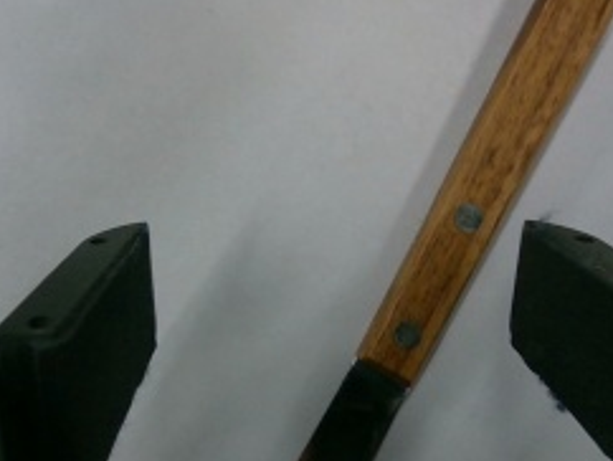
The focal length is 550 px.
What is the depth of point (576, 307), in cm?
7.8
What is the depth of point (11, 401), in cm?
6.6
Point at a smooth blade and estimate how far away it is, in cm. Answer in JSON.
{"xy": [330, 452], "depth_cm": 11.3}
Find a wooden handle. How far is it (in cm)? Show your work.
Pixel: (490, 173)
Opposite edges: (459, 154), (520, 186)
Apparent span = √((520 - 459)² + (186 - 154)²) = 69 px
Actual span ≈ 1.4 cm
Depth = focal length · actual span / apparent span = 550 · 1.4 / 69 = 11.2 cm
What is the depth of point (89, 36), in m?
0.137
